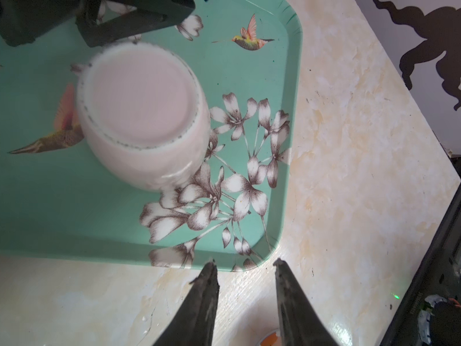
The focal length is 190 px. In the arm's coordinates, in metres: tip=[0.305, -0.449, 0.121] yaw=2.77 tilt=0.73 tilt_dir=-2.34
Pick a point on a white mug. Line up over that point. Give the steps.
White mug: pixel (143, 113)
Where the gripper would land: (208, 241)
Offset right in the picture ≈ -0.050 m
Offset up in the picture ≈ 0.073 m
Picture right, in the arm's axes = (cos(yaw), sin(yaw)) = (cos(2.77), sin(2.77)) = (-0.932, 0.363)
Picture up, in the arm's axes = (-sin(yaw), cos(yaw)) = (-0.363, -0.932)
Move = offset right * picture right + offset up * picture up = -0.050 * (-0.932, 0.363) + 0.073 * (-0.363, -0.932) = (0.020, -0.086) m
Target = tip + move = (0.305, -0.449) + (0.020, -0.086) = (0.325, -0.535) m
Distance to move = sqrt(0.020^2 + (-0.086)^2) = 0.088 m
Lined up before moving (within 0.02 m)? 0.088 >= 0.02, so no
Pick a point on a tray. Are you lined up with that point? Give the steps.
Tray: pixel (47, 204)
Where the gripper would land: (208, 241)
Offset right in the picture ≈ -0.129 m
Offset up in the picture ≈ 0.033 m
Picture right, in the arm's axes = (cos(yaw), sin(yaw)) = (cos(2.77), sin(2.77)) = (-0.932, 0.363)
Picture up, in the arm's axes = (-sin(yaw), cos(yaw)) = (-0.363, -0.932)
Move = offset right * picture right + offset up * picture up = -0.129 * (-0.932, 0.363) + 0.033 * (-0.363, -0.932) = (0.108, -0.078) m
Target = tip + move = (0.305, -0.449) + (0.108, -0.078) = (0.413, -0.527) m
Distance to move = sqrt(0.108^2 + (-0.078)^2) = 0.133 m
Lined up (within 0.02 m)? 0.133 >= 0.02, so no
